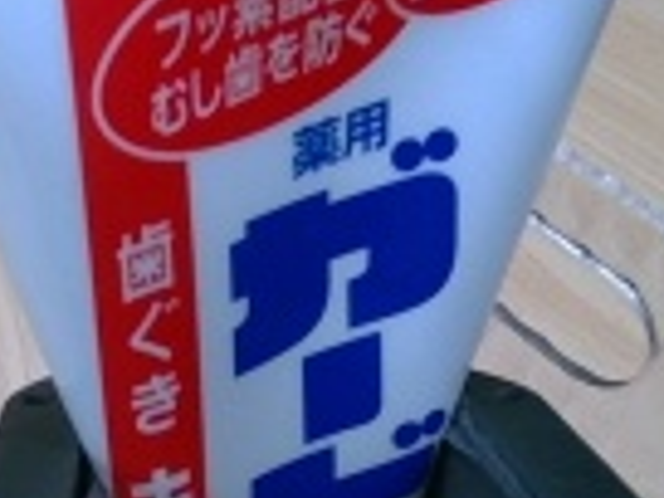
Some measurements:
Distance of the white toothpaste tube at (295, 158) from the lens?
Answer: 6.5 centimeters
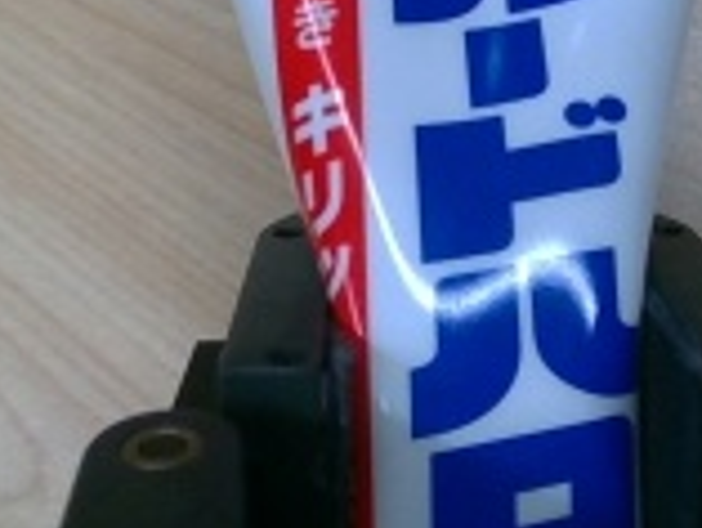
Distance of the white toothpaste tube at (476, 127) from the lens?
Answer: 7.7 centimeters
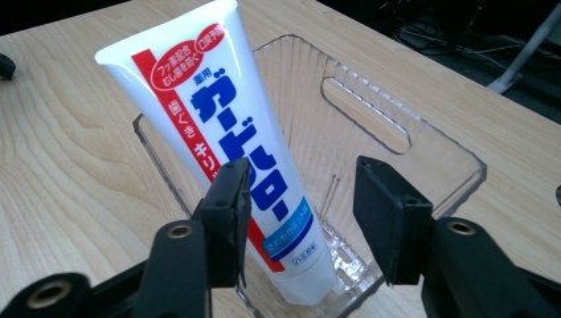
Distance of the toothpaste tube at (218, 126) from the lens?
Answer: 11.7 centimeters
